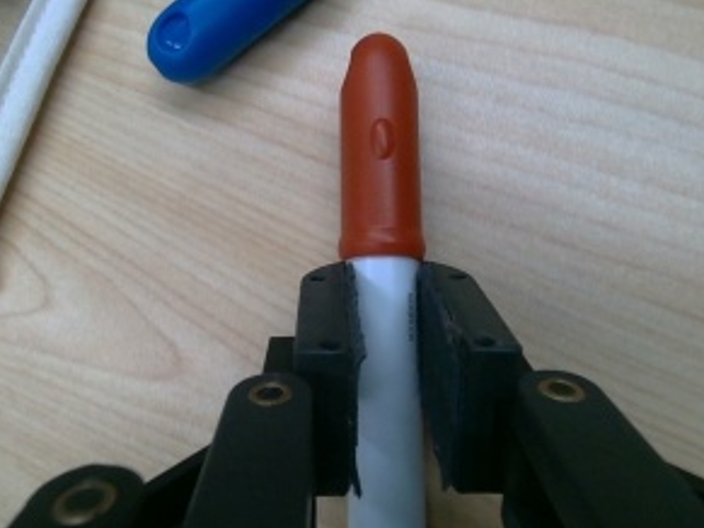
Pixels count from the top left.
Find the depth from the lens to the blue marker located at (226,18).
About 114 mm from the camera.
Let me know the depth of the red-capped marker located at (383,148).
It's 88 mm away.
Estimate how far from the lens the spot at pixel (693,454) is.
Looks like 105 mm.
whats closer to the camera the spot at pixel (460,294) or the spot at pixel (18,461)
I'd say the spot at pixel (460,294).
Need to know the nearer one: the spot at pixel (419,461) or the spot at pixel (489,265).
Looks like the spot at pixel (419,461).
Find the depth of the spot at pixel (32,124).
Roughly 128 mm from the viewpoint.
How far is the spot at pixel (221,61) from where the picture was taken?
About 120 mm.
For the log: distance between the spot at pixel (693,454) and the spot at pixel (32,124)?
Estimated: 165 mm.
